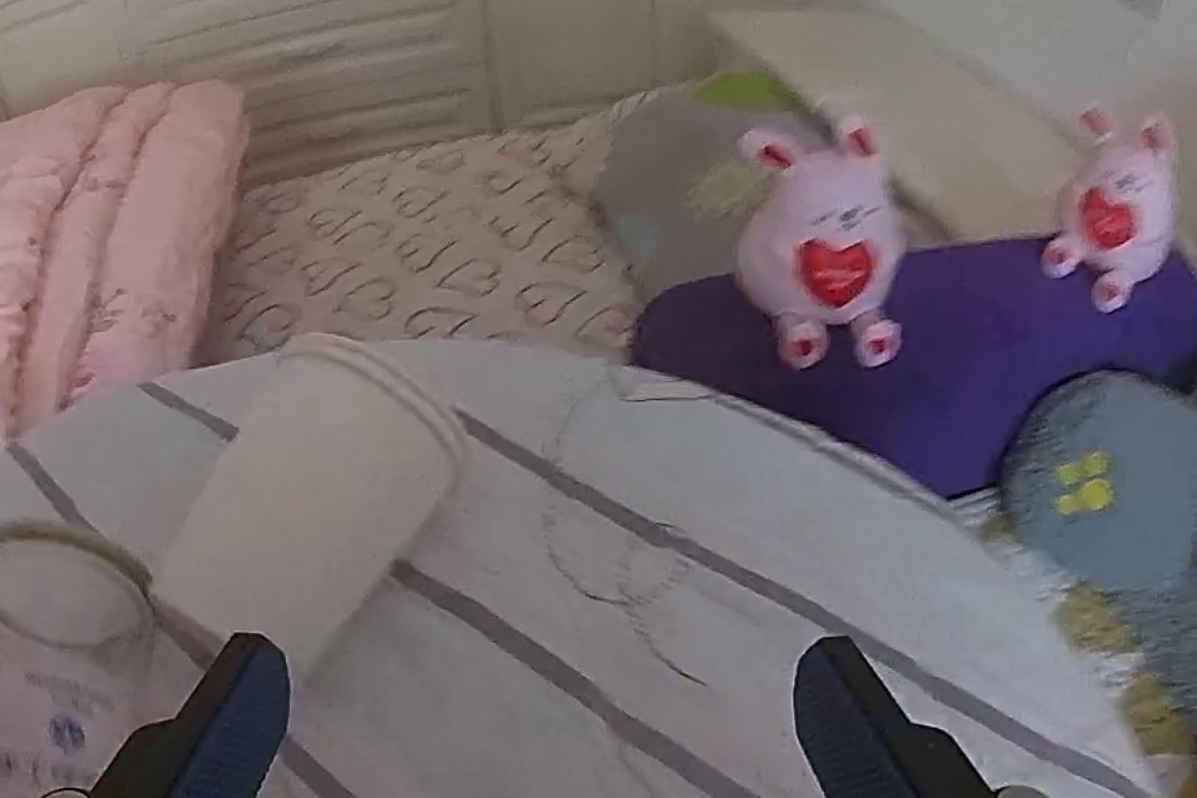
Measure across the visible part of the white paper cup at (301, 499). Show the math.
Physical size ≈ 6.0 cm
Edges: (225, 452), (396, 558)
Size in the image = sqrt((396 - 225)^2 + (558 - 452)^2) = 201 px
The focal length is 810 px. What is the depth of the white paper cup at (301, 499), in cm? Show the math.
Distance = focal length * physical size / size in the image = 810 * 6.0 / 201 = 24.2 cm
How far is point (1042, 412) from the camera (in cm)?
55.0
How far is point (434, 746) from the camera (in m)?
0.21
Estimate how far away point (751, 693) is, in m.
0.21
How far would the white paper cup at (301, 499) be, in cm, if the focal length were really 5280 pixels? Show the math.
Distance = focal length * physical size / size in the image = 5280 * 6.0 / 201 = 157.6 cm
